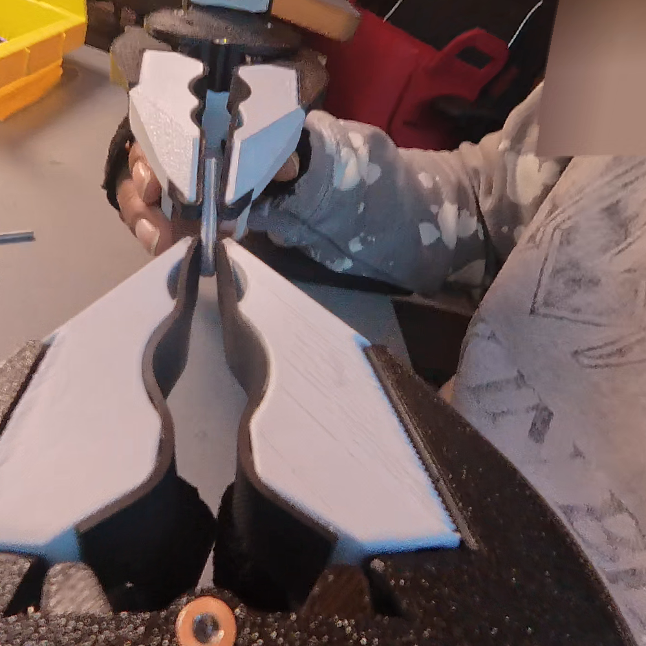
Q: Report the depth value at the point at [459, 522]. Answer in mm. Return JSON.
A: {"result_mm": 73}
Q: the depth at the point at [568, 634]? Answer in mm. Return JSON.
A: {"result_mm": 64}
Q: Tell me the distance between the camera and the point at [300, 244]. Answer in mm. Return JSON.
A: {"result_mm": 381}
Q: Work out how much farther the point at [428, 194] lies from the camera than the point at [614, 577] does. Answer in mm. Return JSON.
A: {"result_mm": 183}
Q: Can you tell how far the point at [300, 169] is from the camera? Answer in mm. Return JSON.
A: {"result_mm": 224}
